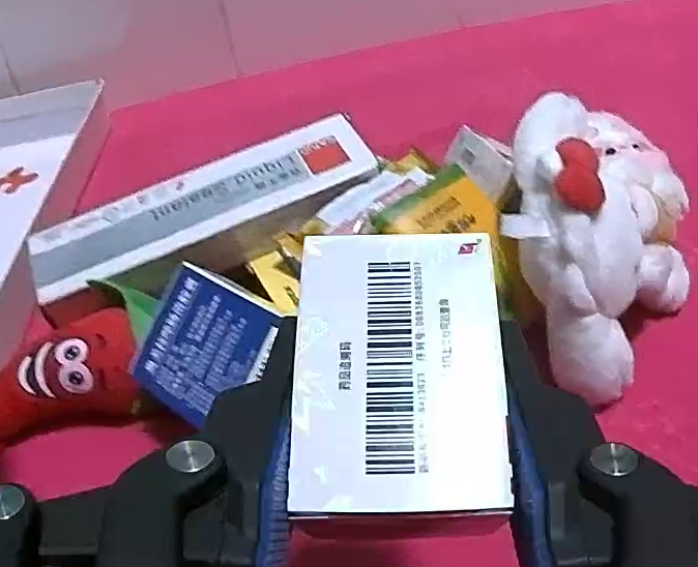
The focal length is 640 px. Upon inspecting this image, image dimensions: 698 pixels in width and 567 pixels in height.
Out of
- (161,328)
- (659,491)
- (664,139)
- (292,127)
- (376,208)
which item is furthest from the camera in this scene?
(292,127)

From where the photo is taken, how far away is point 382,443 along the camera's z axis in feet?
0.298

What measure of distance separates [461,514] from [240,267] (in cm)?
23.7

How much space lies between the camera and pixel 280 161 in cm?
30.3

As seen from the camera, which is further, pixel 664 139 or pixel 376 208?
pixel 664 139

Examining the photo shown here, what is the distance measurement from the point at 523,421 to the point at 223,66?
48.1 cm

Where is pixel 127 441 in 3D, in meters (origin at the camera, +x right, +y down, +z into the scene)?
(-0.097, 0.072, 0.266)

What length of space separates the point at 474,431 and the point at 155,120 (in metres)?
0.454

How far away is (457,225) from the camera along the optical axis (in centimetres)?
26.2

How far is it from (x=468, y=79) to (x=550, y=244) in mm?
268

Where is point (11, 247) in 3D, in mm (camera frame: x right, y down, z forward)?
(-223, -15, 381)

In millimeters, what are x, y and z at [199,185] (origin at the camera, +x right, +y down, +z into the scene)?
(-72, -45, 298)

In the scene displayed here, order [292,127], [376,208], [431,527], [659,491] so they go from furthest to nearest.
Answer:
[292,127]
[376,208]
[431,527]
[659,491]

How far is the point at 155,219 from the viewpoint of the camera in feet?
0.948

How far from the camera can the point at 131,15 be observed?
46.3 cm

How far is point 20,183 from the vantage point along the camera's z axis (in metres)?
0.439

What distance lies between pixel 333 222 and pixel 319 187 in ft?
0.076

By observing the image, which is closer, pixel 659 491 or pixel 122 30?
pixel 659 491

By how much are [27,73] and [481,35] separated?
394 millimetres

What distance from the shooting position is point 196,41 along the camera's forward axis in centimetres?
48.8

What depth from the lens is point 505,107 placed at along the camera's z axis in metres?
0.411

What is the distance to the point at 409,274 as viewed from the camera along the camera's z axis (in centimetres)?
10.5

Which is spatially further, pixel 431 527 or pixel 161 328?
pixel 161 328
